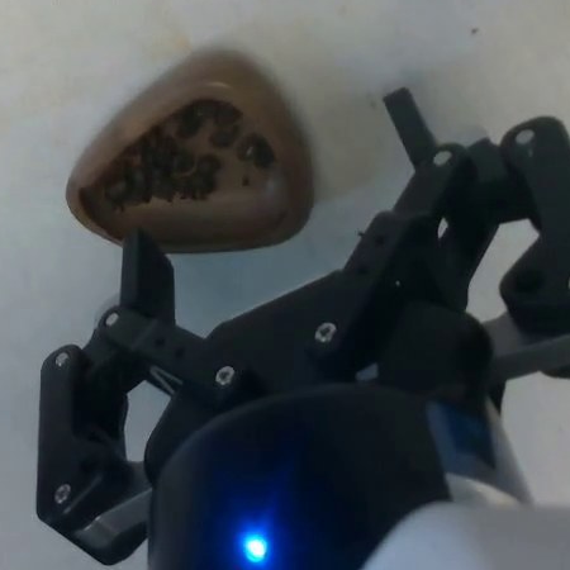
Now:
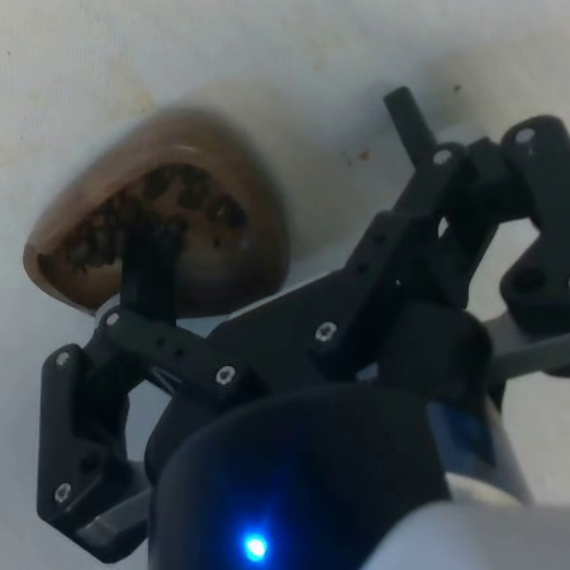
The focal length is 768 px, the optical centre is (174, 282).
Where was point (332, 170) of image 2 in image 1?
[356, 112]
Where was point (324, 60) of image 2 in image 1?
[349, 3]
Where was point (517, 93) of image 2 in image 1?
[532, 36]
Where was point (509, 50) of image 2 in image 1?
out of view
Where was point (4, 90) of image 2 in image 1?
[52, 33]
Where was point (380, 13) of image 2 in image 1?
out of view
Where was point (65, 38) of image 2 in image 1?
out of view
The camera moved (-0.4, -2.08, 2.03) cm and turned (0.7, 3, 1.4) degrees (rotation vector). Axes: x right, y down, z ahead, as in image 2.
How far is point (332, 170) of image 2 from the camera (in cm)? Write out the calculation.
In image 1: (356, 112)
Lens distortion: small
Without the rotation = (356, 112) rotated by (-0.7, -3, -1.4) degrees = (310, 120)
Disparity in y = 120 − 170 = -50 px
Pixels from centre = 120 − 282 = -162 px
Depth = (focal length × move down − pixels from centre × move ahead) / disparity = (768 × (-2.08) − (-162) × 2.03) / (-50) = (-1597.44 − (-328.86)) / (-50) = -1268.58 / (-50) = 25.4 cm
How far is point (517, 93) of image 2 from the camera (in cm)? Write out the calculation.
In image 1: (532, 36)
Lens distortion: small
Without the rotation = (532, 36) rotated by (-0.7, -3, -1.4) degrees = (477, 44)
Disparity in y = 44 − 93 = -49 px
Pixels from centre = 44 − 282 = -238 px
Depth = (focal length × move down − pixels from centre × move ahead) / disparity = (768 × (-2.08) − (-238) × 2.03) / (-49) = (-1597.44 − (-483.14)) / (-49) = -1114.3 / (-49) = 22.7 cm
